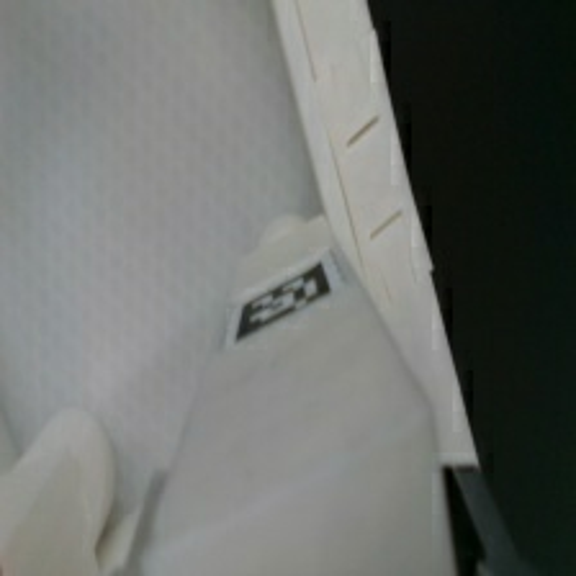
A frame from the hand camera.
the surface at (45, 158) z distance from camera ... 16.0 cm
the surface at (477, 415) depth ... 18.1 cm
the surface at (178, 153) depth from viewpoint ... 16.2 cm
the surface at (45, 158) to the surface at (477, 415) dist ... 19.0 cm
camera-to-surface at (500, 286) distance ... 17.4 cm
range the surface at (425, 212) to the surface at (178, 153) ... 10.2 cm
depth reading for the surface at (21, 168) ... 16.0 cm
